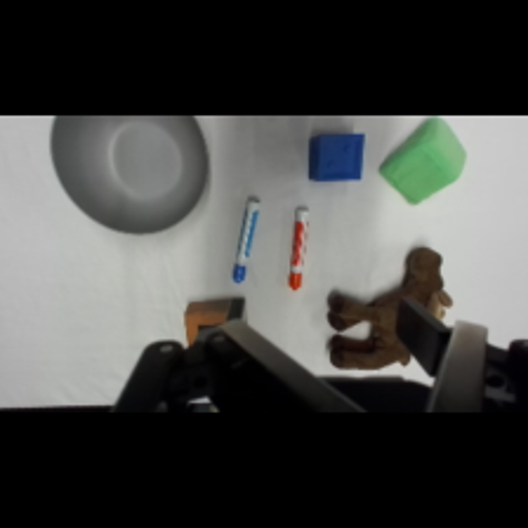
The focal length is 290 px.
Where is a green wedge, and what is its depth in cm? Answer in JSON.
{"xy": [423, 161], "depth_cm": 38.4}
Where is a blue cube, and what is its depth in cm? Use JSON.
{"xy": [335, 156], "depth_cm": 36.0}
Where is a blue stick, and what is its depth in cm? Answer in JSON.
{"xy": [246, 239], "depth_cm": 41.9}
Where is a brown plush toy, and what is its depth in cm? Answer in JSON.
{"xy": [383, 312], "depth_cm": 45.1}
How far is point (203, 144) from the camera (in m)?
0.385
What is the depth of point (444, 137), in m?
0.384
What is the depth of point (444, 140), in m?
0.382
